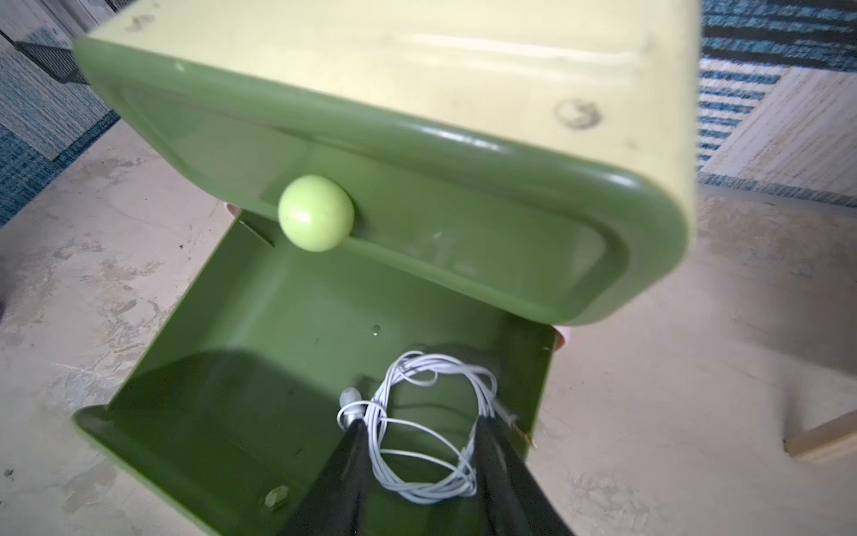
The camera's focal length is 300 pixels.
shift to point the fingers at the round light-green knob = 36mm to the left / 59mm up
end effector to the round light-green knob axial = 35mm
